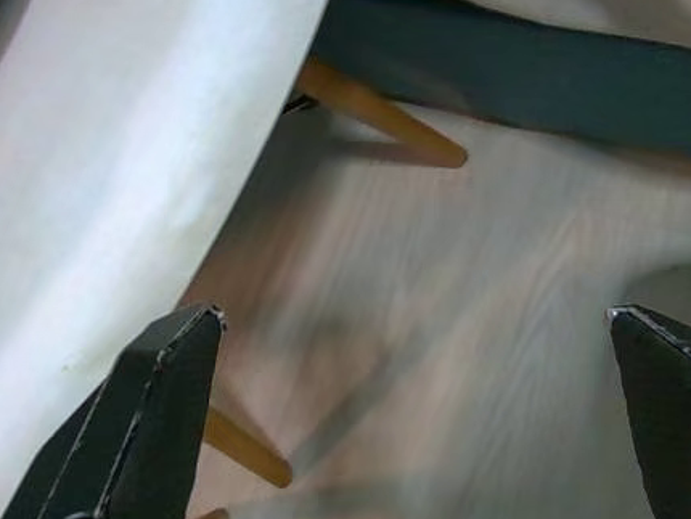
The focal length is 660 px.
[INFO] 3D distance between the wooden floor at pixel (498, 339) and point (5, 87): 21 inches
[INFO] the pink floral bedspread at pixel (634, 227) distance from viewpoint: not visible
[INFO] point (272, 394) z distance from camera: 29 inches
